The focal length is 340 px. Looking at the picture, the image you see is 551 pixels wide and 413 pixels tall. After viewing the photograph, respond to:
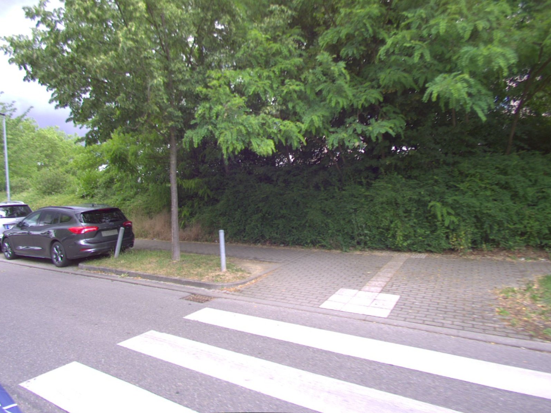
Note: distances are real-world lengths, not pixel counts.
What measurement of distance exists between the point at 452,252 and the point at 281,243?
417 centimetres

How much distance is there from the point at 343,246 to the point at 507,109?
5713 mm

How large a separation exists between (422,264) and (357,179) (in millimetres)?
3485

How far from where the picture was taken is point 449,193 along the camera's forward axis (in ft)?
25.6

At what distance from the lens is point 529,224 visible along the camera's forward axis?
7.41 m

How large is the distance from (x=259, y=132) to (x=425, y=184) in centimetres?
422

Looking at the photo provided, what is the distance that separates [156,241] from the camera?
1152 cm

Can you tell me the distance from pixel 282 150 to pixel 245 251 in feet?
14.6

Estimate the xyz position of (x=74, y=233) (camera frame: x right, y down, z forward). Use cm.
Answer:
(-474, 63, 784)

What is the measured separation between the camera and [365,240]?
8.57 metres

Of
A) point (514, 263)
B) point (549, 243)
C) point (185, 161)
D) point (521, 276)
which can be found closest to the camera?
point (521, 276)

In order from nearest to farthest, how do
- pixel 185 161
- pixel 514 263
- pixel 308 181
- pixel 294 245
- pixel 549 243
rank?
pixel 514 263 → pixel 549 243 → pixel 294 245 → pixel 308 181 → pixel 185 161

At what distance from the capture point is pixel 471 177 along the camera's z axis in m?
7.89

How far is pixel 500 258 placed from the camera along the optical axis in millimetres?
7161

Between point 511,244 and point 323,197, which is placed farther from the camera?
point 323,197

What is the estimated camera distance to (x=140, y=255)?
26.8 ft

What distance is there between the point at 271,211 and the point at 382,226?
121 inches

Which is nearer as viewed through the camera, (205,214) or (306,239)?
(306,239)

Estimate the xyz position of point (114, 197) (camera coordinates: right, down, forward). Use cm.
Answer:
(-742, -39, 1542)

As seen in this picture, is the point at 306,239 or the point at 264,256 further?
the point at 306,239

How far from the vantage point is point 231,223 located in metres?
10.5

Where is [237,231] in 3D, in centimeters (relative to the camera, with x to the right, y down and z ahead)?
(-116, 74, 1046)

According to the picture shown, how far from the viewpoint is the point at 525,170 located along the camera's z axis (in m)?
7.46
